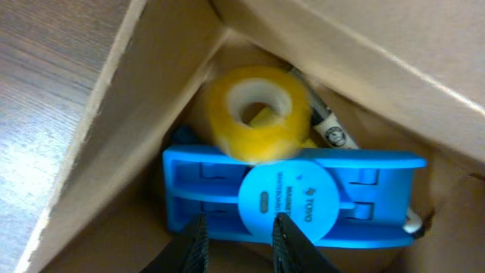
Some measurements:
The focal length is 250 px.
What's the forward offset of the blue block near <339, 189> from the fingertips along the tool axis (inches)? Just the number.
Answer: 1.5
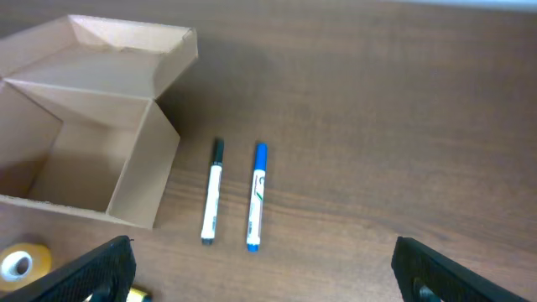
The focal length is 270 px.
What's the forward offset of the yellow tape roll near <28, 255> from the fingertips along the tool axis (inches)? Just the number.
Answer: 6.7
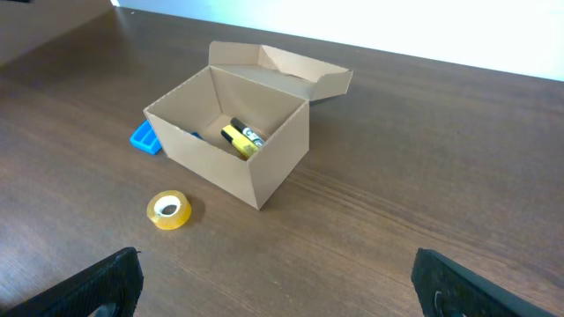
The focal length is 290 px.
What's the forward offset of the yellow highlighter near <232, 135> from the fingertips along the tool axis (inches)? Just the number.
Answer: 15.0
